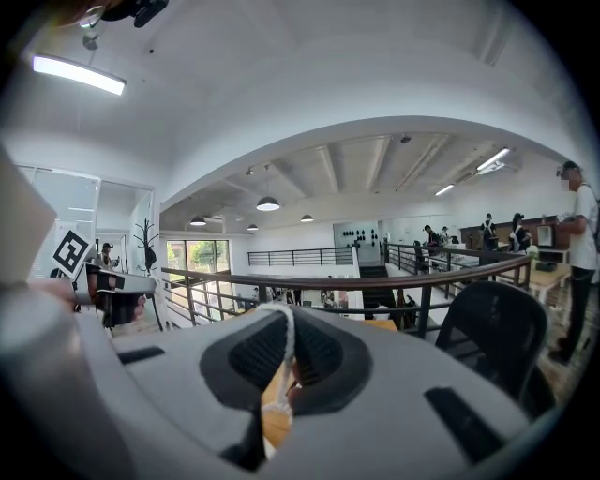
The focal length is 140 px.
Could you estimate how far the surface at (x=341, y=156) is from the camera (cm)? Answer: 362.7 cm.
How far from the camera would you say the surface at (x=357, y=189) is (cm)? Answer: That's 574.9 cm.
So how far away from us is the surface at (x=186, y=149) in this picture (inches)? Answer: Roughly 64.0 in.
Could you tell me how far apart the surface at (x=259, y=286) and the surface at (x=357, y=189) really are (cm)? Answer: It's about 613.0 cm.
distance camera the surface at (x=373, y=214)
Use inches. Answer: I'd say 219.3 in.
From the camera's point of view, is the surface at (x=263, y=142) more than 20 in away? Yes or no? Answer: Yes
